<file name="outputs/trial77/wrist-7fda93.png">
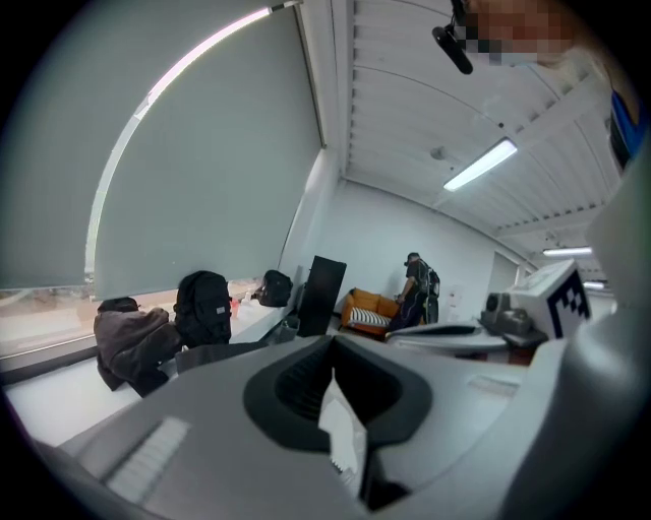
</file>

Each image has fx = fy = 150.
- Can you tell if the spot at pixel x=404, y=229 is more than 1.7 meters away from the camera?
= yes
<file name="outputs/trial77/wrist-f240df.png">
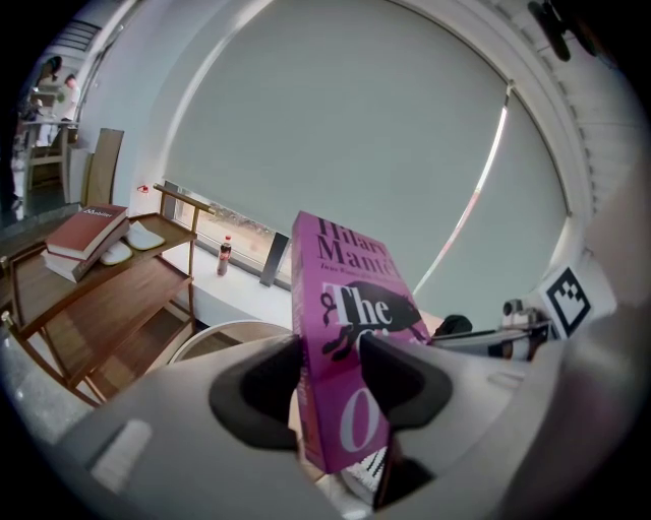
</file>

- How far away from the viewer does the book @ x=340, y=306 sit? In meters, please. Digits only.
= 0.11
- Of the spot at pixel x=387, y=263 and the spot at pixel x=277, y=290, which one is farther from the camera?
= spot at pixel x=277, y=290
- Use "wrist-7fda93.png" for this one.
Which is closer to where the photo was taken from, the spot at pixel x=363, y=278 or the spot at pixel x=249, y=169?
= spot at pixel x=249, y=169
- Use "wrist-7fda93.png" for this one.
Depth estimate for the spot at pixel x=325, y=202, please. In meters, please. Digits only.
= 2.29
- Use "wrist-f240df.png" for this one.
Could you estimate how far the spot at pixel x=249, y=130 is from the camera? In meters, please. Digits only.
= 0.55
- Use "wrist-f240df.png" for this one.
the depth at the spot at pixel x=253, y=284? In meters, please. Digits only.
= 0.86
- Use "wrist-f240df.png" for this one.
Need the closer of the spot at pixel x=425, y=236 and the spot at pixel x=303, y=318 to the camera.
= spot at pixel x=303, y=318
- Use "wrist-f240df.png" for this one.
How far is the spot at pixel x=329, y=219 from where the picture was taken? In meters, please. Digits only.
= 0.72
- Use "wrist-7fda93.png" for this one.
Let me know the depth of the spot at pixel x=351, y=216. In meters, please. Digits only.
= 2.87
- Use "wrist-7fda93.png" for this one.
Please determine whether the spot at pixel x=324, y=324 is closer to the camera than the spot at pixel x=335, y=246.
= yes
